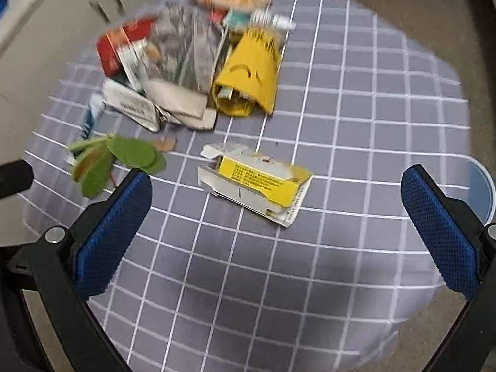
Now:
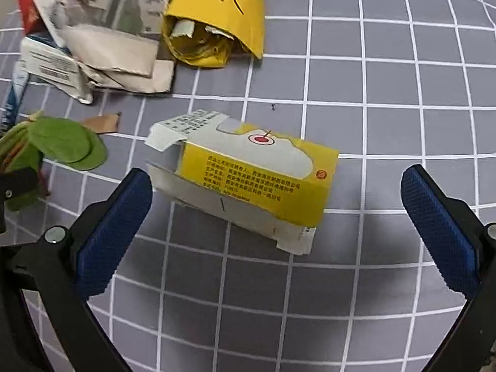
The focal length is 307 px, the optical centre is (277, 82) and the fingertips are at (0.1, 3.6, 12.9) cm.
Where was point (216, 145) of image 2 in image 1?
[240, 160]
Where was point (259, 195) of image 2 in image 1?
[261, 187]
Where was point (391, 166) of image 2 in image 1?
[346, 185]
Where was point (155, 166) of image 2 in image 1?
[203, 168]
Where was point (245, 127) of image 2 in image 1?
[258, 153]
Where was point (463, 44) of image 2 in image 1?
[412, 109]
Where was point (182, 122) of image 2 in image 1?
[220, 147]
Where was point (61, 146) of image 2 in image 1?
[134, 156]
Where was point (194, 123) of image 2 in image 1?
[227, 148]
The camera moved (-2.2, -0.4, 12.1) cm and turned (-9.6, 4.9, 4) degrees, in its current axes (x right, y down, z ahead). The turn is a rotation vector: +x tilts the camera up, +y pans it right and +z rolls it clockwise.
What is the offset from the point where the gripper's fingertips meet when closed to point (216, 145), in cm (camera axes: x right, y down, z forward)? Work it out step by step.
In image 1: (240, 160)
Lens distortion: too large to triangulate
Depth ≈ 14.6 cm
Right of the camera = (x - centre x) · depth / focal length = (216 - 277) · 14.6 / 307 = -2.9 cm
Down from the camera = (y - centre y) · depth / focal length = (145 - 82) · 14.6 / 307 = 3.0 cm
From the fingertips = (right, down, depth) - fingertips = (-2.9, 3.0, 14.6) - (0.1, 3.6, 12.9) = (-3.0, -0.6, 1.7) cm
Between the fingers? no
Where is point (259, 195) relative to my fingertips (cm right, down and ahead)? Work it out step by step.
In image 1: (261, 187)
Lens distortion: small
With the camera's turn undone = (261, 187) rotated by (9.6, -4.9, -4) degrees = (241, 134)
Disparity in y = 134 - 195 = -61 px
Pixels from centre = 134 - 82 = 52 px
Depth = (focal length · move down - pixels from centre · move ahead) / disparity = (307 · (-0.4) - 52 · 12.1) / (-61) = (-122.8 - 629.2) / (-61) = -752 / (-61) = 12.3 cm
Right of the camera ≈ -0.7 cm
Down from the camera ≈ 4.8 cm
From the fingertips = (right, down, depth) - fingertips = (-0.7, 4.8, 12.3) - (0.1, 3.6, 12.9) = (-0.8, 1.2, -0.6) cm
Between the fingers? yes
